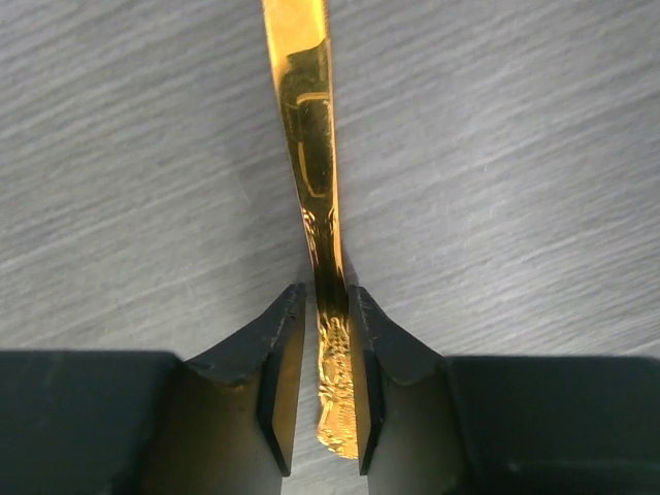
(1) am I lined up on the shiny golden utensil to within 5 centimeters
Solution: no
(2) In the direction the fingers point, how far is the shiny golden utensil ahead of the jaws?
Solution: approx. 5.0 centimeters
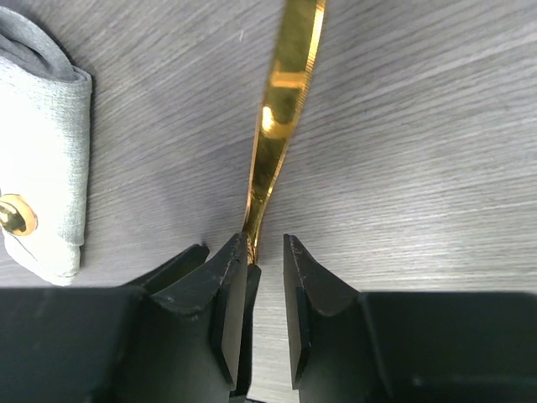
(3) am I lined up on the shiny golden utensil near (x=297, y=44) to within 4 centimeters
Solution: no
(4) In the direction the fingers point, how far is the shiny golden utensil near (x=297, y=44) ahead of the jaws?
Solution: approx. 5.6 centimeters
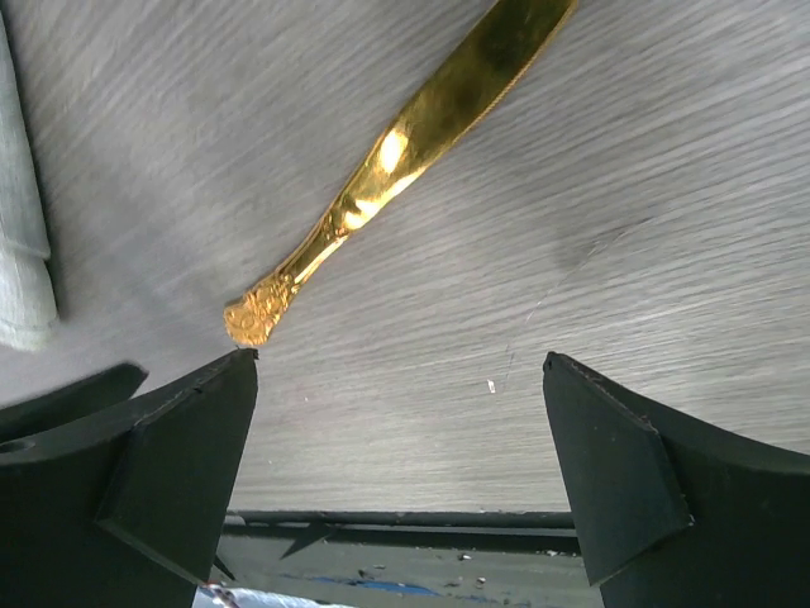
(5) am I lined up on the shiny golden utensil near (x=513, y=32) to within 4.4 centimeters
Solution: no
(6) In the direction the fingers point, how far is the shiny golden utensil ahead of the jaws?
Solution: approx. 5.8 centimeters
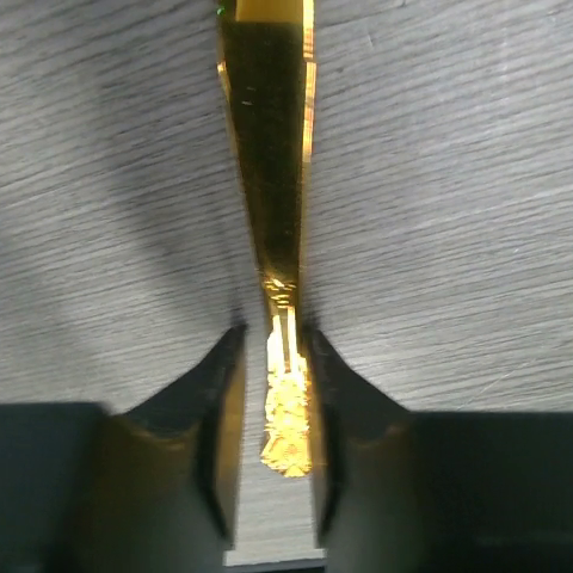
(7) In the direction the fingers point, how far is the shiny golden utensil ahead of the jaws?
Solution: approx. 1.7 centimeters
